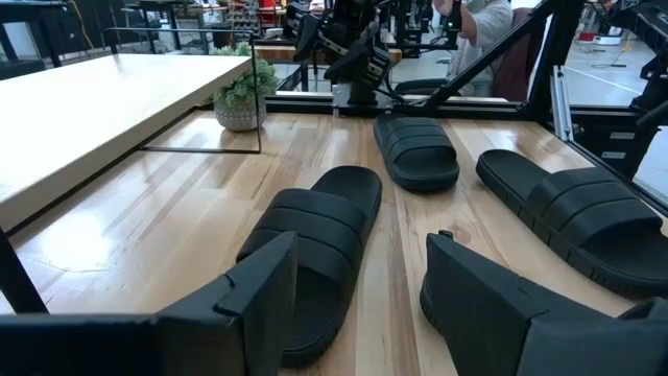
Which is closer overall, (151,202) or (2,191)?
(2,191)

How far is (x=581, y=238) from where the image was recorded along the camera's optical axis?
316 mm

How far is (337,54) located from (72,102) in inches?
14.46

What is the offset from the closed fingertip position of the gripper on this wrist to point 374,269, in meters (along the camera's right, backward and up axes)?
(0.026, -0.216, -0.057)

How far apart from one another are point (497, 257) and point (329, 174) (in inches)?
8.24

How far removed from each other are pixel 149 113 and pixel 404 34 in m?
0.434

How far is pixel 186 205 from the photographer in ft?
1.391

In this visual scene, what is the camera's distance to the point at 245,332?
6.1cm

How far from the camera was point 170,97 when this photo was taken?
30.4 cm

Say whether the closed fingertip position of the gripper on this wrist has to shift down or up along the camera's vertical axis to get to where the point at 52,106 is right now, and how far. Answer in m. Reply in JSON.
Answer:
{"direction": "up", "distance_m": 0.089}

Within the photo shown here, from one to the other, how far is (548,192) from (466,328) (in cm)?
34.0

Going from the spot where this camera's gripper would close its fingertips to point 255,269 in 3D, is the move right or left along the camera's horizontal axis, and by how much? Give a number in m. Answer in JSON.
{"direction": "left", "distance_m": 0.029}

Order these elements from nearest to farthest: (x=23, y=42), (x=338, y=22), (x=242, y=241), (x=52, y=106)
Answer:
1. (x=52, y=106)
2. (x=242, y=241)
3. (x=338, y=22)
4. (x=23, y=42)

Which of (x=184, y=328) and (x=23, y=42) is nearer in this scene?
(x=184, y=328)

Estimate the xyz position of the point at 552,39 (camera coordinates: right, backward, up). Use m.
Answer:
(0.415, -0.641, 0.291)

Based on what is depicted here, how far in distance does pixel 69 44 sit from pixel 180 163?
459.3 cm

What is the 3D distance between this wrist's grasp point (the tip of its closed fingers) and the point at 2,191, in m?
0.172

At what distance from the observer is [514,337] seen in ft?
0.199

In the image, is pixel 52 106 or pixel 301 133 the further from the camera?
pixel 301 133

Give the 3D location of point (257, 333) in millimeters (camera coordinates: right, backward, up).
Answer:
(-16, -67, -29)

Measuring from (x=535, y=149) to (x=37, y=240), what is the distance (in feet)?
2.367

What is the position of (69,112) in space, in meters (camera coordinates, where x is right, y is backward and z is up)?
(-0.212, -0.265, 0.062)

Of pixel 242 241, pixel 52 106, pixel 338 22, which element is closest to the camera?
pixel 52 106

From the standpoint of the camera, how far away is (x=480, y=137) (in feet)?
2.095

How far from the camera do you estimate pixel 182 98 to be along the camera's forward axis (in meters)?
0.304

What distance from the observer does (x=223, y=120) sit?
2.054 ft

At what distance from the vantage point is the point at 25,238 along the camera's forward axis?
0.362m
